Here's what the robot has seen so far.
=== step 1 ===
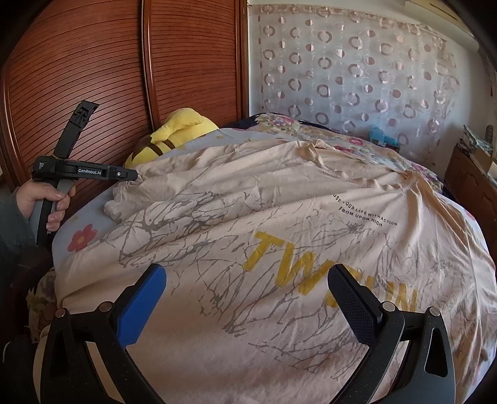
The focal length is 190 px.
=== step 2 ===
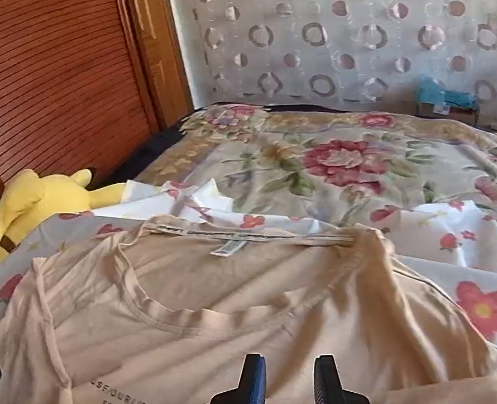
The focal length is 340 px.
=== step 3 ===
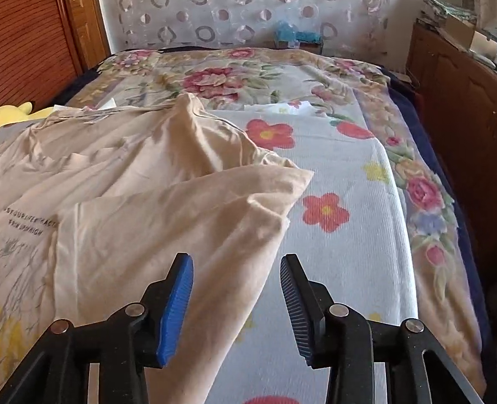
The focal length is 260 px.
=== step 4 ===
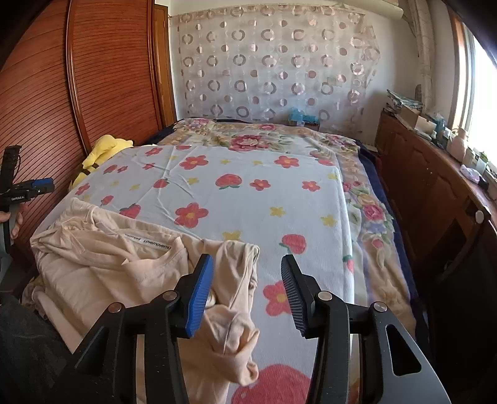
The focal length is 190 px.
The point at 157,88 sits 1110 mm from the camera.
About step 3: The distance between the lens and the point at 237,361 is 111 mm.
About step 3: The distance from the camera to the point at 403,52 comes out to 1431 mm.
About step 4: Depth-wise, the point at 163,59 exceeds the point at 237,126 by 212 mm.
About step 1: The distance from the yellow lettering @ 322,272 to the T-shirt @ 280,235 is 65 mm.
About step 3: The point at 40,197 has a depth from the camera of 190 mm.
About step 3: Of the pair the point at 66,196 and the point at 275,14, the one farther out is the point at 275,14.
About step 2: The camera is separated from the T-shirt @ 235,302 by 236 mm.
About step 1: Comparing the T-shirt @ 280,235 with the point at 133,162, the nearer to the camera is the T-shirt @ 280,235.
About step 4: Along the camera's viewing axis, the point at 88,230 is 205 mm out.
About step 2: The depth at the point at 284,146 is 1071 mm.
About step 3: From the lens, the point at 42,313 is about 123 mm away.
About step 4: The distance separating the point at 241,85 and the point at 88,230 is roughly 2085 mm.
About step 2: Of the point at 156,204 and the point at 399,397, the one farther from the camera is the point at 156,204.
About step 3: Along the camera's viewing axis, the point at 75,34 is 891 mm out.
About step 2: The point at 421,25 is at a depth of 1438 mm.
